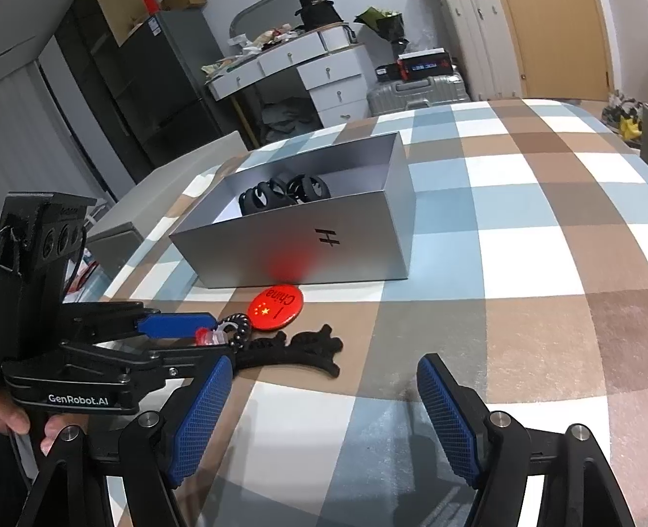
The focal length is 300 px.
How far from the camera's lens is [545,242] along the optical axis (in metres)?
0.16

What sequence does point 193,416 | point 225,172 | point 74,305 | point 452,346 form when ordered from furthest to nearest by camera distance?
point 225,172, point 74,305, point 452,346, point 193,416

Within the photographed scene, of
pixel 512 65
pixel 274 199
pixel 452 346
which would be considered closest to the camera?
pixel 452 346

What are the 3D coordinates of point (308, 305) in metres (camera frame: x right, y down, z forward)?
(-0.010, 0.028, 0.202)

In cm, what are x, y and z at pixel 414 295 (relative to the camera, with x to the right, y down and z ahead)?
(5.4, 1.9, 17.5)

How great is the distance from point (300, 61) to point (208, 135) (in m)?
0.86

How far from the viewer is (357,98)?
59.07 inches

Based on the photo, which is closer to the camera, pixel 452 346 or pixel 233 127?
pixel 452 346

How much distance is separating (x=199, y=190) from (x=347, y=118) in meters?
1.33

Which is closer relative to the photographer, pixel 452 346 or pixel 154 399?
pixel 452 346

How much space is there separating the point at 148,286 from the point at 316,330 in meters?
0.25

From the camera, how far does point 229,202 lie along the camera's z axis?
29.6 centimetres

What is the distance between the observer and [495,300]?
0.15 metres

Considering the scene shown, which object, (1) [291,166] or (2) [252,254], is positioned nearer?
(2) [252,254]

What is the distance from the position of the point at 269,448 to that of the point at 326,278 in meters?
0.12

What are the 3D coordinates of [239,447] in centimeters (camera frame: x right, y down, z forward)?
(-4.6, 9.9, 13.7)

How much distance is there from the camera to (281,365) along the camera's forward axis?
171 mm

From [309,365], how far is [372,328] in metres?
0.04

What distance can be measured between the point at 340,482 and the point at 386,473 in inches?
0.83

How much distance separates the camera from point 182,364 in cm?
14.5

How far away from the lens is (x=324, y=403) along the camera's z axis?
5.65 inches

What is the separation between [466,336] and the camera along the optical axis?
0.462 feet

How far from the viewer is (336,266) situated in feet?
0.64
